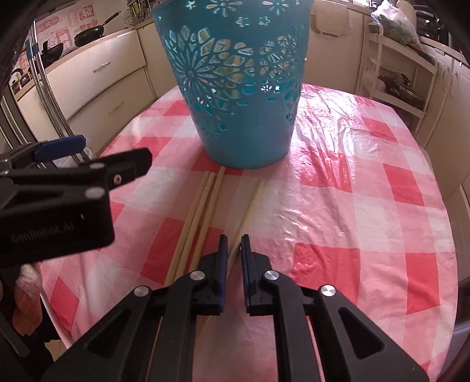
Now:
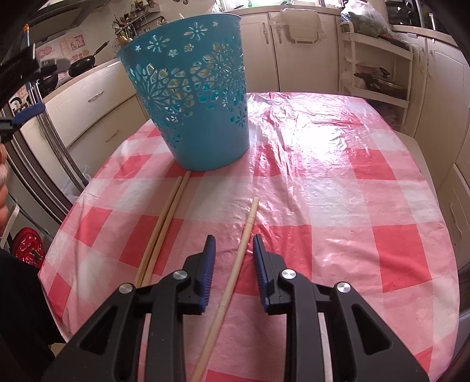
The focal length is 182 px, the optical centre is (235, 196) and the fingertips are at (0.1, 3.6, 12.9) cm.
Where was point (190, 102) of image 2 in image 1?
[249, 90]
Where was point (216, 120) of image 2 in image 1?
[273, 115]
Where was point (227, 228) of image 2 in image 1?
[277, 245]
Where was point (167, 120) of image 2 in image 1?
[211, 106]
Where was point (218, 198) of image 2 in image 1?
[263, 207]
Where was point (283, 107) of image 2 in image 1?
[318, 103]
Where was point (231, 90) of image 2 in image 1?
[294, 84]
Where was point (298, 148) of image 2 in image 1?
[341, 157]
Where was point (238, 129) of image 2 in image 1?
[288, 127]
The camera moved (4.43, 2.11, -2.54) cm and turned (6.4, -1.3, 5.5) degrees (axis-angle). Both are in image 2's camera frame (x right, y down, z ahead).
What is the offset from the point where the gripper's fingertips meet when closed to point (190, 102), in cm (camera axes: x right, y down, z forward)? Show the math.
In image 1: (249, 90)
Lens distortion: too large to triangulate
Depth by eye ≈ 13.9 cm
Right of the camera ≈ -3.9 cm
Down from the camera ≈ -8.2 cm
From the fingertips = (right, down, depth) − fingertips = (-3.9, -8.2, 13.9) − (0.1, 3.6, 12.9) = (-4.0, -11.8, 1.0) cm
Between the fingers? no
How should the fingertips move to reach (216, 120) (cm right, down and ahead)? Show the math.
In image 1: (273, 115)
Lens distortion: small
Without the rotation = (273, 115) rotated by (-6.4, 1.3, -5.5) degrees = (269, 135)
Shift in x = 269 − 216 = 53 px
Pixels from centre = 269 − 235 = 34 px
Depth = (focal length × move right − pixels from centre × move ahead) ÷ shift = (182 × 4.43 − 34 × (-2.54)) ÷ 53 = (806.26 − (-86.36)) ÷ 53 = 892.62 ÷ 53 = 16.8 cm
Right of the camera ≈ -1.8 cm
Down from the camera ≈ -7.6 cm
From the fingertips = (right, down, depth) − fingertips = (-1.8, -7.6, 16.8) − (0.1, 3.6, 12.9) = (-1.9, -11.2, 3.9) cm
Between the fingers? no
